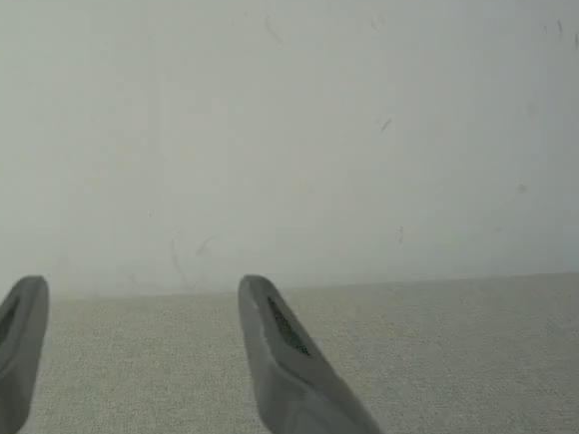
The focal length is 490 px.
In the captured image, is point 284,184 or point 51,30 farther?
point 284,184

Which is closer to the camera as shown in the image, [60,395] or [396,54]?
[60,395]

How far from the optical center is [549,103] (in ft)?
1.920

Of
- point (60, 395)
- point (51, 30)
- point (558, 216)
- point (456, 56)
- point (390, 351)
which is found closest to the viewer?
point (60, 395)

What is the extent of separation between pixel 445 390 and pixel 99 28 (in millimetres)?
435

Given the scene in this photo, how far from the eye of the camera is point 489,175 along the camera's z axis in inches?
23.96

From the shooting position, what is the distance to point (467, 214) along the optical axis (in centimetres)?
62.4

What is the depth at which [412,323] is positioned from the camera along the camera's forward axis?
0.403 m

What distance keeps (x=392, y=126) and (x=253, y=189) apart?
16.2cm

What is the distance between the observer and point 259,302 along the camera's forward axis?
0.094 meters

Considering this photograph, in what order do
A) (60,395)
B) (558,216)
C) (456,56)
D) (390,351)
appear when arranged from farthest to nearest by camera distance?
(558,216) → (456,56) → (390,351) → (60,395)

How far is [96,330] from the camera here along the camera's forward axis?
0.390 m

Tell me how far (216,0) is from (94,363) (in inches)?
14.19

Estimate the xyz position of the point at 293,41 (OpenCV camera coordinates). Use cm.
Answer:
(0.3, -17.6, 51.1)

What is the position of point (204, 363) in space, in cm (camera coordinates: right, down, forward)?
(-6.0, 10.6, 34.6)

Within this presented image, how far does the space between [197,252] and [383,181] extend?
0.749ft

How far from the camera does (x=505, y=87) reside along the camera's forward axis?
569 millimetres

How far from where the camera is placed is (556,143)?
60.5 centimetres

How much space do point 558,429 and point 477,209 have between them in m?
0.353

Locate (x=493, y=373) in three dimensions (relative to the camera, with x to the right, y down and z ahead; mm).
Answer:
(124, 99, 344)

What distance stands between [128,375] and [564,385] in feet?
0.896

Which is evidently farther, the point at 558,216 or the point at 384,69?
the point at 558,216

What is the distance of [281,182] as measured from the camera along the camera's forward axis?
572mm
